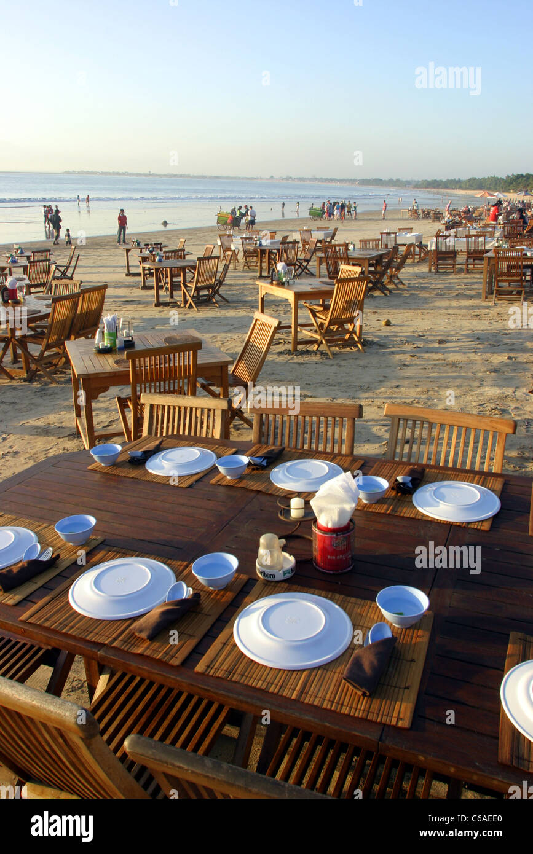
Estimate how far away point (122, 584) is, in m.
1.848
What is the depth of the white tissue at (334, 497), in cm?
182.9
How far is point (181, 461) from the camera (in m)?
2.770
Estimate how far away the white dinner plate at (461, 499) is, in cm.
230.1
